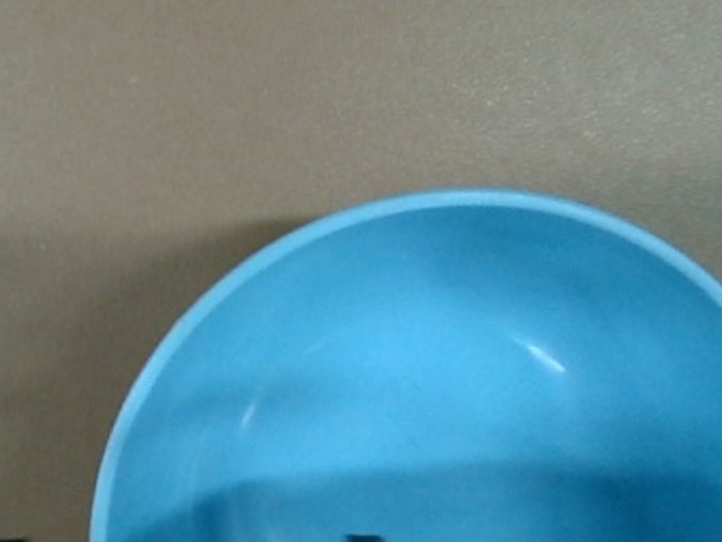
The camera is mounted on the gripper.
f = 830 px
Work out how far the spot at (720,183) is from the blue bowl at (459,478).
That's roughly 3.7 inches.
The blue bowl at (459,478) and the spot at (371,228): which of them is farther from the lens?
The blue bowl at (459,478) is the farther one.
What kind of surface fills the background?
It is a plain, brownish-grey surface with a slight sheen, like a tabletop.
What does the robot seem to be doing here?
Possibly reaching toward a bowl
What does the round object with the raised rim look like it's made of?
It looks like smooth, shiny plastic.
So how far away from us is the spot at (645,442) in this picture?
It's roughly 7.6 inches from the lens.
